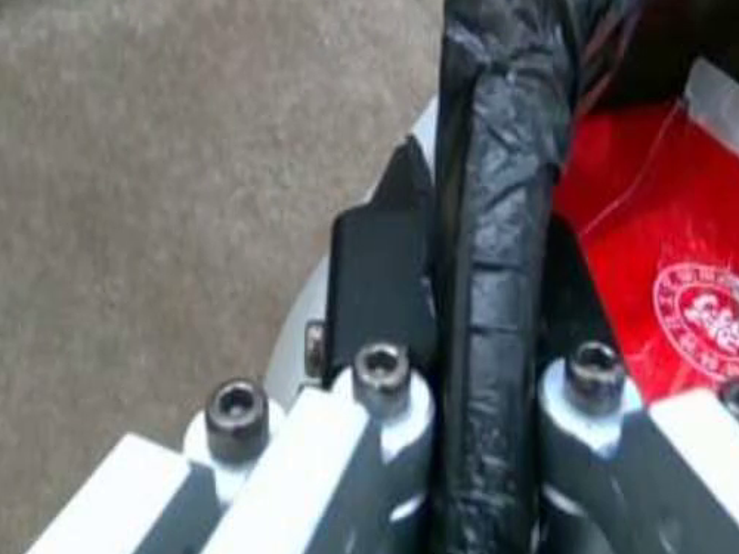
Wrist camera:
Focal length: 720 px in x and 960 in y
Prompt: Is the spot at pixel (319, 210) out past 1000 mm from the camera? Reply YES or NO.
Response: NO

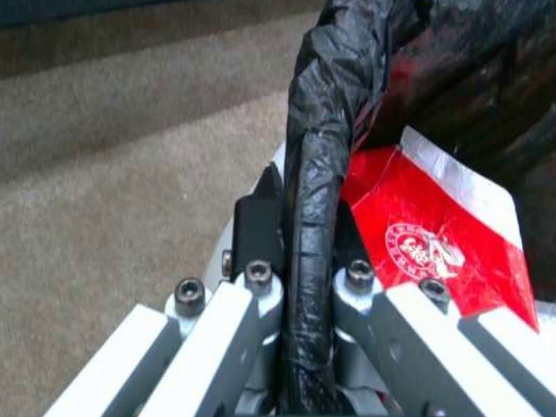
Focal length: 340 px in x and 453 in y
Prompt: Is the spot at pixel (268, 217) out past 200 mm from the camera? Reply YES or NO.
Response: NO

